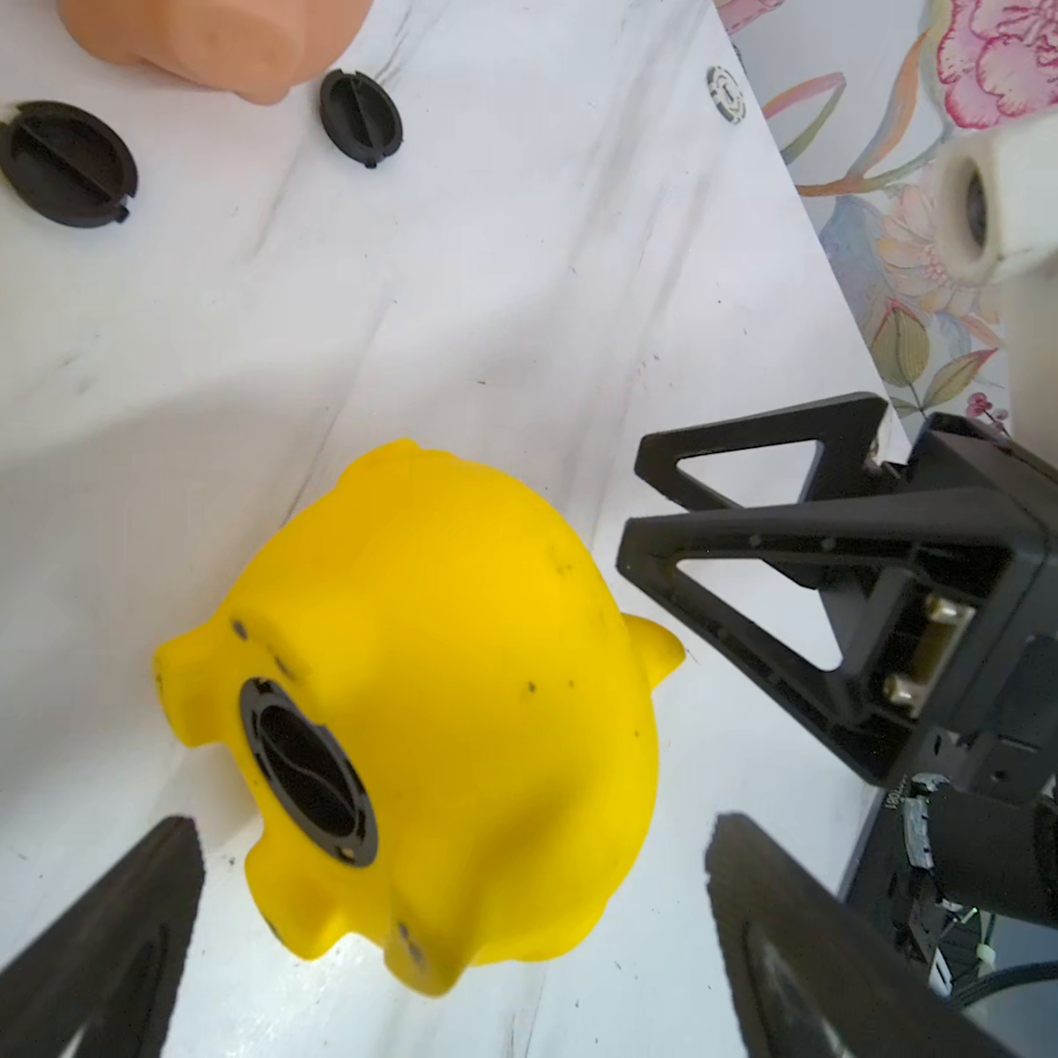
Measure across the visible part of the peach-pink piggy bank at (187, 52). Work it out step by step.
Real span ≈ 8.1 cm
Edges: (88, 52), (343, 52)
Span in pixels = 343 − 88 = 255 px
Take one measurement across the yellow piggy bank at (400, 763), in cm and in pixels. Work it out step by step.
Real span ≈ 10.2 cm
Edges: (255, 901), (600, 576)
Span in pixels = √((600 − 255)² + (901 − 576)²) = 474 px
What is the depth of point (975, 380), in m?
0.500
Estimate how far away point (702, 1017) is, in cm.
24.9
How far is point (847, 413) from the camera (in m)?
0.190
